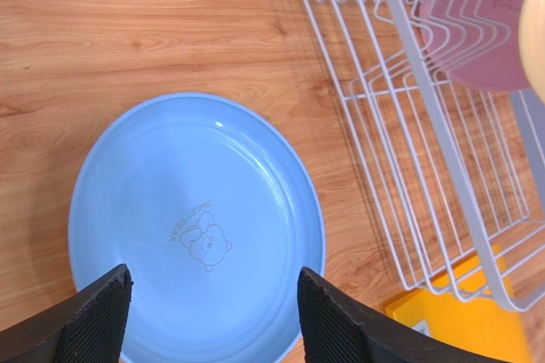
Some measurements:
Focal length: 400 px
Which way, left or right, should the rack near 462,179 be dragged across the image to reach the light blue round plate near 194,208? Format: JSON

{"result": "left"}

fingertips past the light blue round plate near 194,208 after moving the gripper 0.2 m forward? Format: JSON

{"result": true}

Is 0.2 m forward too far, in the sense that the gripper's fingertips would go past the rack near 462,179? Format: JSON

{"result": true}

